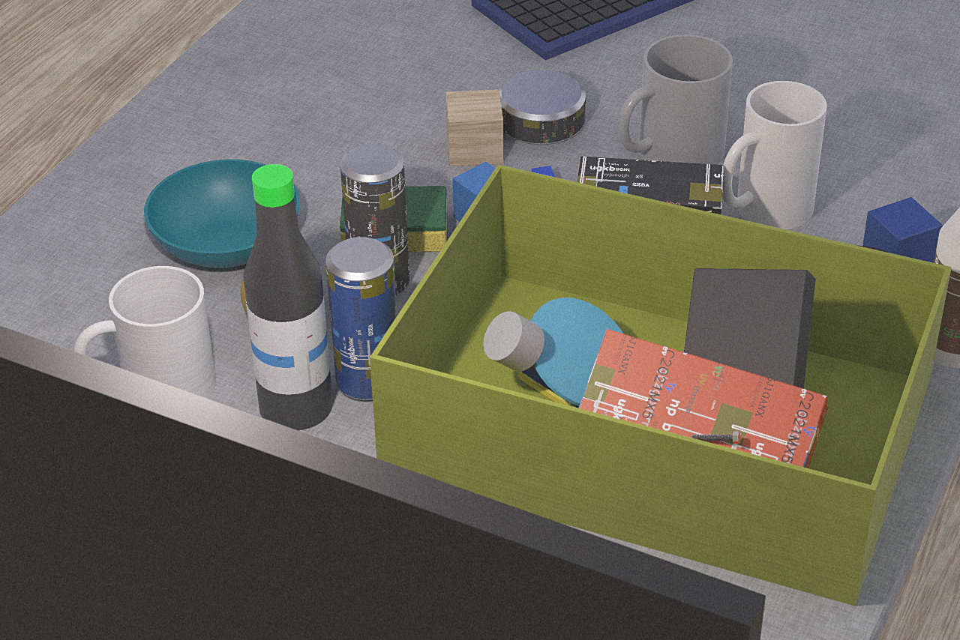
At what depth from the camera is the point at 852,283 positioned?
153.3cm

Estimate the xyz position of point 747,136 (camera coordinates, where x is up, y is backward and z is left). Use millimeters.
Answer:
(160, -1663, -233)

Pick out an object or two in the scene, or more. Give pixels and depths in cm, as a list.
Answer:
- bottle [286, 309]: 145.0 cm
- mug [778, 155]: 167.1 cm

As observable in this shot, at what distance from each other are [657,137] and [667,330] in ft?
0.78

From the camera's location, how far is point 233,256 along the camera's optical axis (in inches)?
64.83

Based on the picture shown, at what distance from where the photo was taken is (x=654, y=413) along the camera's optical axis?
4.673 feet

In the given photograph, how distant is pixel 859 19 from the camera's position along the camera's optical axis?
6.533 ft

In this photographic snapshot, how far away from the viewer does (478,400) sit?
1.40m

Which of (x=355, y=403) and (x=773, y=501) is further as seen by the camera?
(x=355, y=403)

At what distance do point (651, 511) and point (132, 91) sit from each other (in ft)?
5.97

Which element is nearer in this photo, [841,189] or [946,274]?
[946,274]

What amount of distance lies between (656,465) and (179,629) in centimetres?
43.0

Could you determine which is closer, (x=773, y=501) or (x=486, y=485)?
(x=773, y=501)

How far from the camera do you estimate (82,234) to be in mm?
1731

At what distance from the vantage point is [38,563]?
109.7 cm

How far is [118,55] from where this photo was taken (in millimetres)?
3100

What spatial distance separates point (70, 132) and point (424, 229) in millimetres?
1394

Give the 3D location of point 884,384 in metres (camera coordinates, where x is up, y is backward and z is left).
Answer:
(-0.052, -1.562, -0.331)
